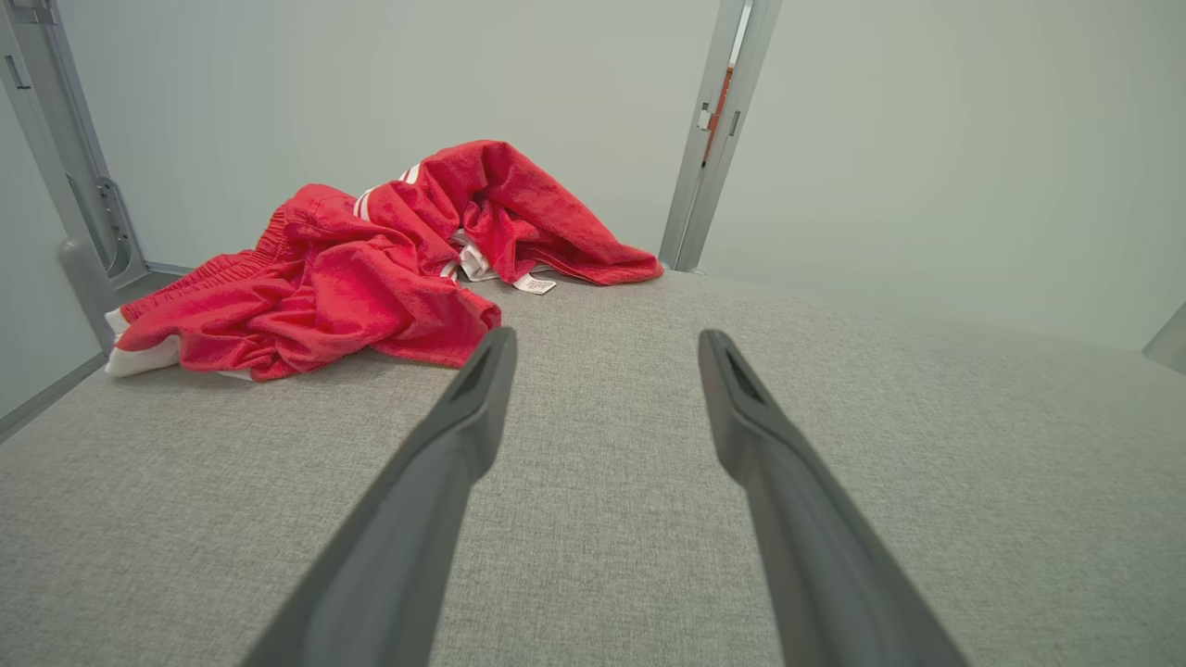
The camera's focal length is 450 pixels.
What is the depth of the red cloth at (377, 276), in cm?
28.9
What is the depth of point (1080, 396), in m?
0.383
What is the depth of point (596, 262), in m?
0.409
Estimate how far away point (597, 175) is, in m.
0.722
